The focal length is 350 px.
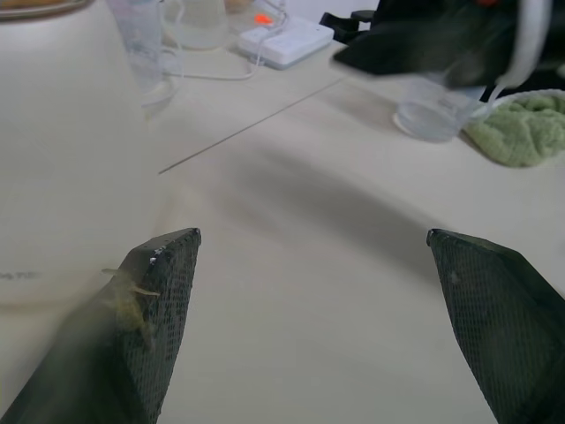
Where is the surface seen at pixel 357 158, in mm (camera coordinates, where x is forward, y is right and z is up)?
(373, 81, 61)

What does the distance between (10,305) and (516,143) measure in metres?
0.522

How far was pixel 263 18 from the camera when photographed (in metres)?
0.613

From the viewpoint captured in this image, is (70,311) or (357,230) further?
(357,230)

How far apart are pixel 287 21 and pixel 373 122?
0.244 m

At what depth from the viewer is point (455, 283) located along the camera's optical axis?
0.085 meters

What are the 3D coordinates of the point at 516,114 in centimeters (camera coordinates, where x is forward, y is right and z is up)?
(42.4, 29.3, 12.6)

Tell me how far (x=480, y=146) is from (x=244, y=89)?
30.9 cm

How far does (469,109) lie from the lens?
40.7cm

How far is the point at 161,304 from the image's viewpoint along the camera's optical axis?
68mm

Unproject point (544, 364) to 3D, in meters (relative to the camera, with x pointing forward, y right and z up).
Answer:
(0.058, 0.044, -0.025)

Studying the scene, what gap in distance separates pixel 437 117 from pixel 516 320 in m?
0.397

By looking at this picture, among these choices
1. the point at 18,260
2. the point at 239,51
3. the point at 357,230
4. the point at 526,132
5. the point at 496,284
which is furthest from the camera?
the point at 239,51

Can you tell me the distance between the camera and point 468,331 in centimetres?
7.9

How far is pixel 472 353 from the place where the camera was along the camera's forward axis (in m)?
0.077

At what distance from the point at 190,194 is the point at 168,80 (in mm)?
217

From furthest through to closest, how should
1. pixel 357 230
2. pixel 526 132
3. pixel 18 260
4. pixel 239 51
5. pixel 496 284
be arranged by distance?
pixel 239 51, pixel 526 132, pixel 357 230, pixel 18 260, pixel 496 284

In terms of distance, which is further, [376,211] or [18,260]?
[376,211]

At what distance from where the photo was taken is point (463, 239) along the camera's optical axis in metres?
0.084

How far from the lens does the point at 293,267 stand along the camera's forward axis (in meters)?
0.255

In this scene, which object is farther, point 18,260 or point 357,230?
point 357,230

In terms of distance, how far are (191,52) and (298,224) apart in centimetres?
35.7

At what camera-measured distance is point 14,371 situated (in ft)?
0.582
